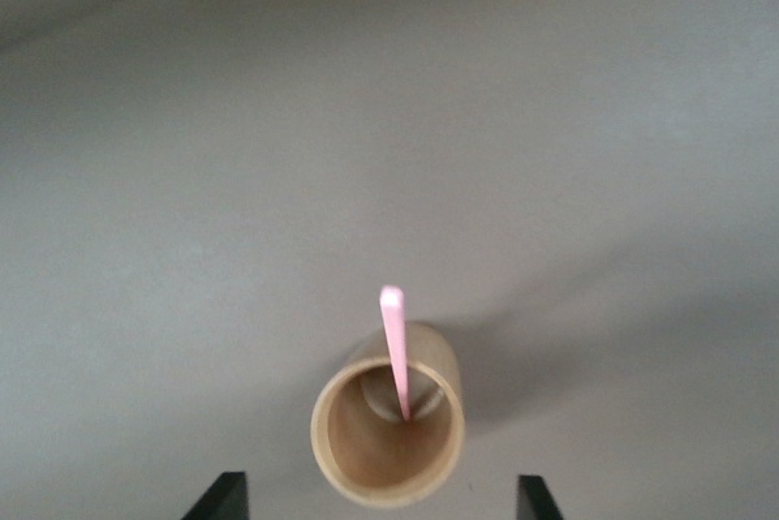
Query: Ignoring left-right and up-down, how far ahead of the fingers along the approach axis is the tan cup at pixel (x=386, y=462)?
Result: ~141 mm
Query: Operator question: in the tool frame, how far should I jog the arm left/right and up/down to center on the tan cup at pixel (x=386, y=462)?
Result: left 9 mm / down 52 mm
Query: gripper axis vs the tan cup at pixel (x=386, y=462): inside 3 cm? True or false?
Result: false
